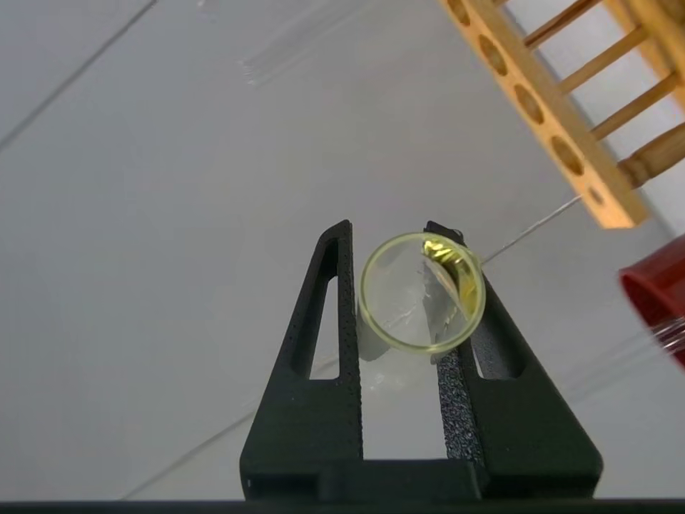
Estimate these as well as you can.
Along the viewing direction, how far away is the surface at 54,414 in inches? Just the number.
20.3
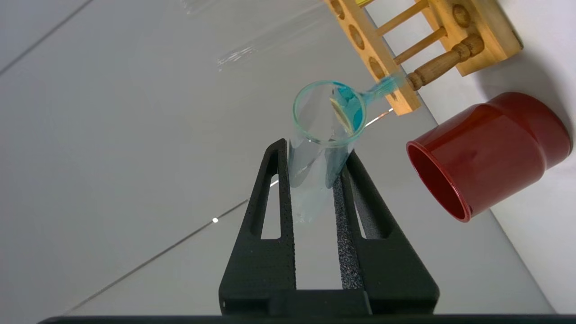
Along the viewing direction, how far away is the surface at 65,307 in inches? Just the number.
19.9
